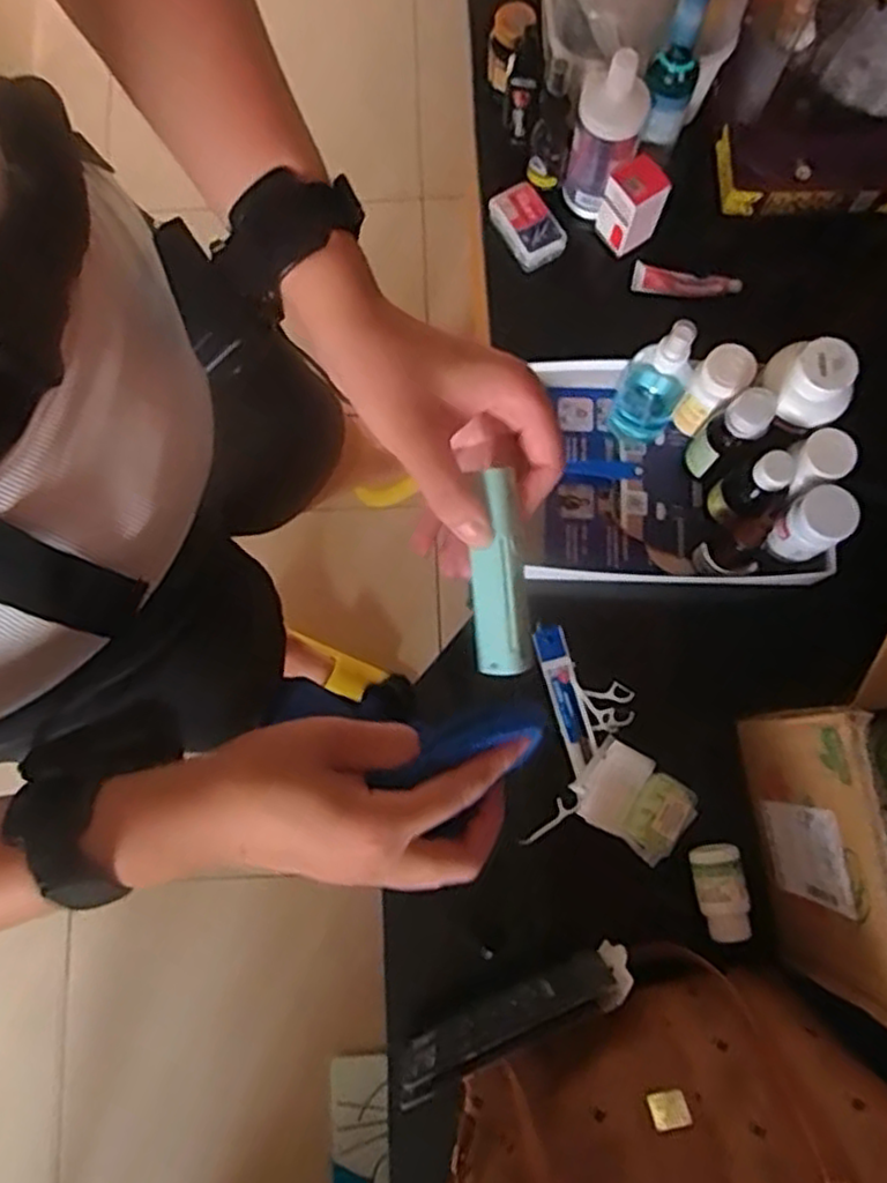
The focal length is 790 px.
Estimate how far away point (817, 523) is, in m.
0.65
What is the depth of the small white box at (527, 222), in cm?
79.9
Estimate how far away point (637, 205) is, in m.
0.74
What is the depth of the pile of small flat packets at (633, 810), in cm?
69.0
